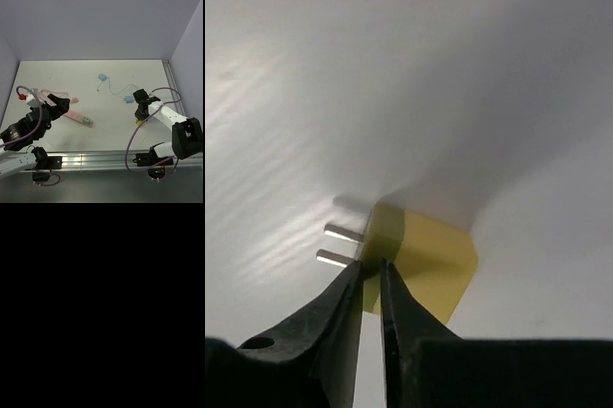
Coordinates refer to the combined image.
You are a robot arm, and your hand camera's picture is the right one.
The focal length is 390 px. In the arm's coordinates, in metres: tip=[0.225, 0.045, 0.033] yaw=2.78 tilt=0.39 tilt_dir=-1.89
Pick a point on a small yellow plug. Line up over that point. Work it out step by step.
Small yellow plug: pixel (431, 260)
Going straight down, the gripper lands at: (370, 272)
Error right in the image ≈ 0.023 m
Error up in the image ≈ 0.005 m
Image right, in the arm's axes = (cos(yaw), sin(yaw)) = (cos(2.78), sin(2.78)) = (-0.935, 0.354)
Image up, in the arm's axes = (-sin(yaw), cos(yaw)) = (-0.354, -0.935)
Move = error right * image right + error up * image up = 0.023 * (-0.935, 0.354) + 0.005 * (-0.354, -0.935) = (-0.023, 0.003) m
Target = tip + move = (0.225, 0.045) + (-0.023, 0.003) = (0.202, 0.048) m
Length of the move = sqrt((-0.023)^2 + 0.003^2) = 0.023 m
Lined up before moving (within 0.02 m)? 0.023 >= 0.02, so no
